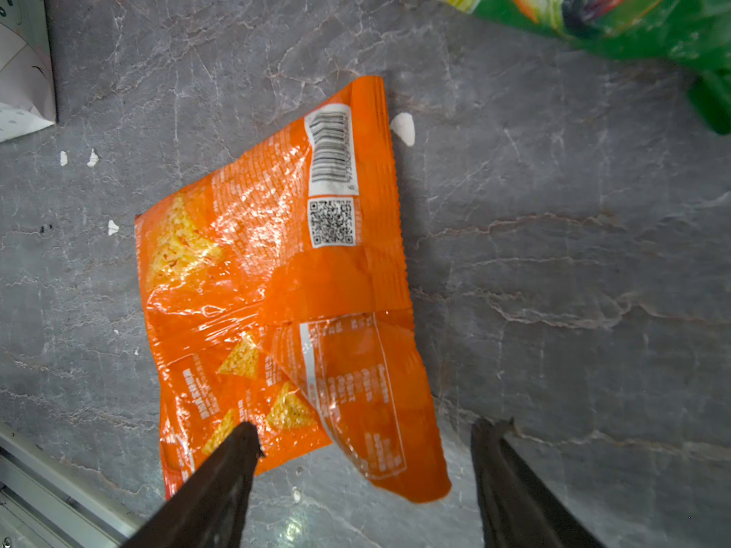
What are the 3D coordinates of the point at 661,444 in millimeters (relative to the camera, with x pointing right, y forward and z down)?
(95, 102, 51)

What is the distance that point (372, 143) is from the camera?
0.108m

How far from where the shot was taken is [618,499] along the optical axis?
0.354 ft

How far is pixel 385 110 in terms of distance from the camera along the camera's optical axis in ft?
0.366

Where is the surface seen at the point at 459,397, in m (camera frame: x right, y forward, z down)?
(0.036, 0.122, 0.045)

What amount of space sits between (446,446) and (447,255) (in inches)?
2.80

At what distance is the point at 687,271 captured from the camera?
95mm

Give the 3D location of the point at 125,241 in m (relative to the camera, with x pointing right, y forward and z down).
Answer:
(-0.141, 0.179, -0.018)

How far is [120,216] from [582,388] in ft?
0.781

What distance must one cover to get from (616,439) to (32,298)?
0.343m

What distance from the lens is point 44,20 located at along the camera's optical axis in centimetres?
18.2

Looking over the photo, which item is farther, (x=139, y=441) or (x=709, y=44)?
(x=139, y=441)

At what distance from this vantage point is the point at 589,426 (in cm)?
10.8

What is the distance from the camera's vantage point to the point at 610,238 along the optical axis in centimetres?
10.0

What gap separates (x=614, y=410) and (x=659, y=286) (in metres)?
0.041

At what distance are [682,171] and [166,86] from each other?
0.216m

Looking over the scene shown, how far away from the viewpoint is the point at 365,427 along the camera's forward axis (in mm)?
95

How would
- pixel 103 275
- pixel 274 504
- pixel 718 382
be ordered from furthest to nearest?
pixel 103 275, pixel 274 504, pixel 718 382

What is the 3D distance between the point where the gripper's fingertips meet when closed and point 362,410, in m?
0.008

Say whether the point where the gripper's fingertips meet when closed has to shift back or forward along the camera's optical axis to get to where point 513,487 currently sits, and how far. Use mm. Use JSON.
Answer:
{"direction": "back", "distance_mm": 25}

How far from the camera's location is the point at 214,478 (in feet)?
0.231

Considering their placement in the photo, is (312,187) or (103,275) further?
(103,275)

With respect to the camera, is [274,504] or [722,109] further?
[274,504]

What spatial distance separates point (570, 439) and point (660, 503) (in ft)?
0.097

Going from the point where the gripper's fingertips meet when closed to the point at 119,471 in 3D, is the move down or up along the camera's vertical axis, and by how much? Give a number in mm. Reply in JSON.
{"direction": "down", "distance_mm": 72}

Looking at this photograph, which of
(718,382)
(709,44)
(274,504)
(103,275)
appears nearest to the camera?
(709,44)

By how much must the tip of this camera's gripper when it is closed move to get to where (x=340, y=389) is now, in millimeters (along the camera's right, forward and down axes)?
(-5, 2, -14)
